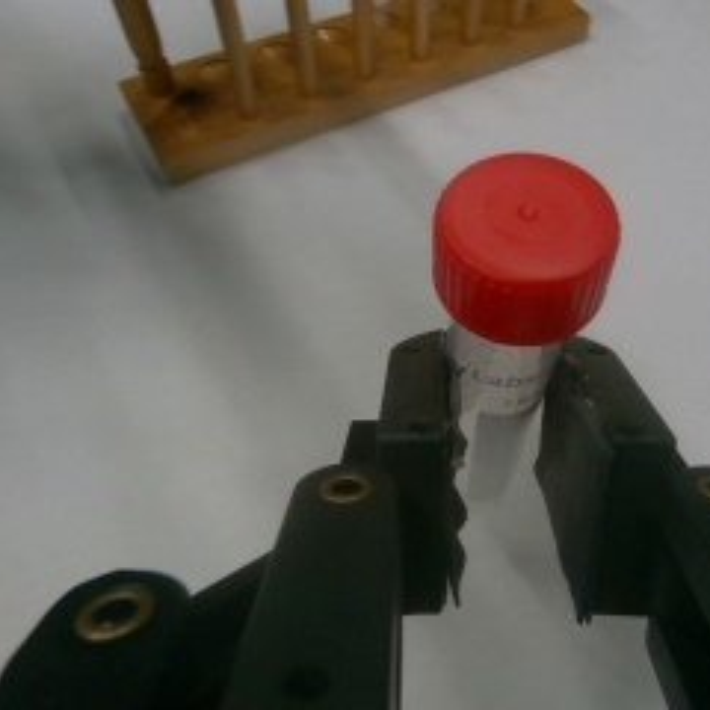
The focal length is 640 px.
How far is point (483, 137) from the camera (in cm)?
31.2
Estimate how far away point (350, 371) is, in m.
0.237
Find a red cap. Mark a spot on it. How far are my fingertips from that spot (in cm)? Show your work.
Where the fingertips would meet: pixel (484, 404), depth ~ 11.2 cm
Red cap: pixel (528, 229), depth ~ 7.3 cm
Forward = object depth - fingertip depth = 7.3 - 11.2 = -3.9 cm
Right of the fingertips ~ 0.2 cm
Down from the fingertips ~ -2.3 cm
Distance = sqrt(forward**2 + right**2 + down**2) = sqrt((-3.9)**2 + 0.2**2 + (-2.3)**2) = 4.5 cm
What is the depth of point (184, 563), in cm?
19.7
